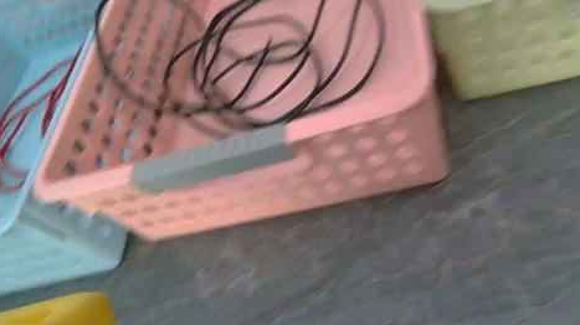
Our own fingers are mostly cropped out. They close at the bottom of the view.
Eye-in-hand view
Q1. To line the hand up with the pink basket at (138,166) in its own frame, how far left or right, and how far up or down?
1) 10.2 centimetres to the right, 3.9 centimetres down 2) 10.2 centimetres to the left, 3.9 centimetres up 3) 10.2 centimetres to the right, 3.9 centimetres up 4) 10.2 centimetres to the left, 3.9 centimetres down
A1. 4) 10.2 centimetres to the left, 3.9 centimetres down

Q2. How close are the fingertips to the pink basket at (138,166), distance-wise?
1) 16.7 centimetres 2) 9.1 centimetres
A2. 1) 16.7 centimetres

